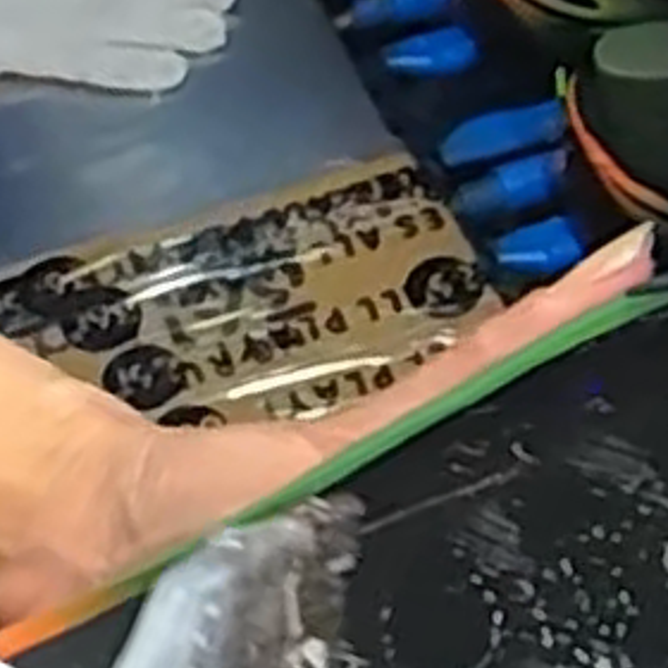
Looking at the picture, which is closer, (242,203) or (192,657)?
(192,657)

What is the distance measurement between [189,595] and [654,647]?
7.1cm

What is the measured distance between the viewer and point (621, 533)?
241mm

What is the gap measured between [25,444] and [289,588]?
7.4cm

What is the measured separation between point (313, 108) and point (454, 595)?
1.724 ft

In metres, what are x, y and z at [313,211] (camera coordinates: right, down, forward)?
(-0.009, -0.055, 0.695)

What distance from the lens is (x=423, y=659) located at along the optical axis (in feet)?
0.795

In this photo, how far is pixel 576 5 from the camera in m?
0.750

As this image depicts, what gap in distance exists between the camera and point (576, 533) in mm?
243

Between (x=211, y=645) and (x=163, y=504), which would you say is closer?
(x=211, y=645)

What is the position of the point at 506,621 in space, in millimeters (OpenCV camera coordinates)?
(27, 46, 241)

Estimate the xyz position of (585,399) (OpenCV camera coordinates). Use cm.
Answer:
(4.1, 1.1, 24.7)

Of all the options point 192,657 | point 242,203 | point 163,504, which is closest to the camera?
point 192,657

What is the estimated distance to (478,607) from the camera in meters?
0.244

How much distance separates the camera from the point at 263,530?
24.0 centimetres

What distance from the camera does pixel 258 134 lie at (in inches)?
29.07

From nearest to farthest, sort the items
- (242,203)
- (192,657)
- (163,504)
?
(192,657), (163,504), (242,203)

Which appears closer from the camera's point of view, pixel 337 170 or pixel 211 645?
pixel 211 645

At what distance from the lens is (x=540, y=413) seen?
0.249 meters

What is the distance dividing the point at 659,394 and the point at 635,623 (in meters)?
0.037

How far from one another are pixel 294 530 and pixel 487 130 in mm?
526

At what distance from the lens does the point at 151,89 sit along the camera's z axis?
75.1 cm

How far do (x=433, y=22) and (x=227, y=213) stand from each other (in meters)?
0.190
